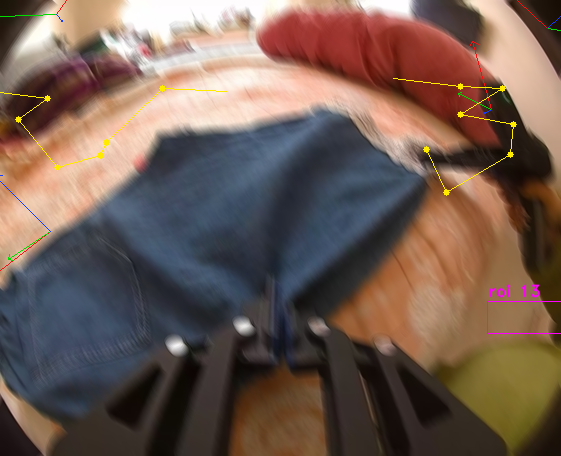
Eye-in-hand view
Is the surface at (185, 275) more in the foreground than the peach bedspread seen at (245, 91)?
yes
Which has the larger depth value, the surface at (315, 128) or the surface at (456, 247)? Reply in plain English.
Farther: the surface at (315, 128)
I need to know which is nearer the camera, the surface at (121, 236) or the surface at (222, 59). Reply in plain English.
Pretty sure it's the surface at (121, 236).
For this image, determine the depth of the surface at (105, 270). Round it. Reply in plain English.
That's 12 cm.
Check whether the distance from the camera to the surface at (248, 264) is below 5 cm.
no
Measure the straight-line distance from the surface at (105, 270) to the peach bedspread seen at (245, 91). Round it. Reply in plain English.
About 42 cm apart.
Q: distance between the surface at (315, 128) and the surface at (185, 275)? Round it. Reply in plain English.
Somewhere around 20 cm.
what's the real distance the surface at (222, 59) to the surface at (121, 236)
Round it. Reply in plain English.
About 90 cm, straight-line.
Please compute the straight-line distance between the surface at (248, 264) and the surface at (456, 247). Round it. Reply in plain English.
It comes to 19 cm.
